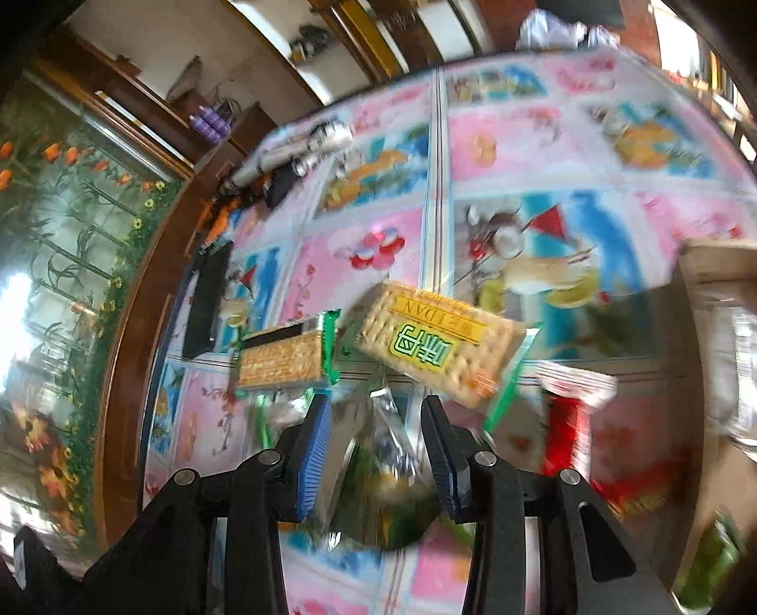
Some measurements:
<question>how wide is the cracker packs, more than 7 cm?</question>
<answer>No.</answer>
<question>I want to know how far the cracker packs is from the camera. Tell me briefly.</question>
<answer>I'd say 14.5 cm.</answer>
